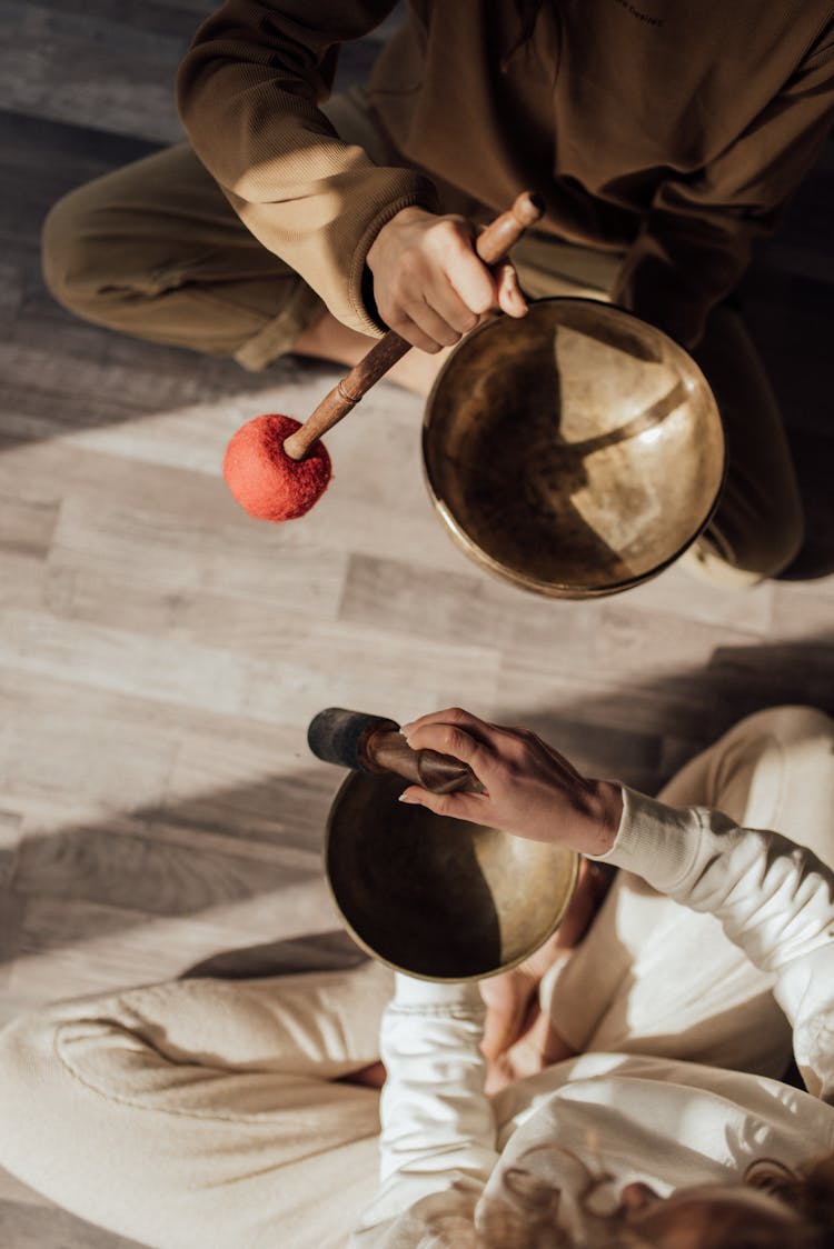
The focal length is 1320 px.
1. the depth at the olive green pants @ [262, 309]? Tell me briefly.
Around 44.5 in.
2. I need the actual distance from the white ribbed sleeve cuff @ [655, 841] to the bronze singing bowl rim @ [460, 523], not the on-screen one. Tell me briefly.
They're about 9.7 in apart.
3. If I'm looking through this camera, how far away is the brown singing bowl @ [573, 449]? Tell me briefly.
Depth: 36.9 in.
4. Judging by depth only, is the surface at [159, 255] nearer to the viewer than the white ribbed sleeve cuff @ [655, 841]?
no
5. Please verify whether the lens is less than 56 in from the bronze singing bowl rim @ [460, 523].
yes
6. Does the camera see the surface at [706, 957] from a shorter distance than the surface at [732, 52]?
no
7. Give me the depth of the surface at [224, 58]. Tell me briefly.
33.1 in or so.
